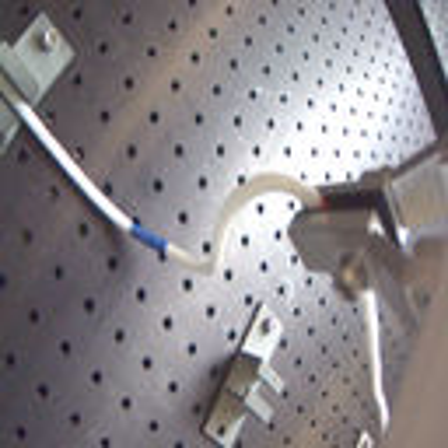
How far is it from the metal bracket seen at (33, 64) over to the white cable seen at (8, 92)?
0.9 in

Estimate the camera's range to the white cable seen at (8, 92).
7.0 in

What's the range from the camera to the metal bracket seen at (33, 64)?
7.5 in

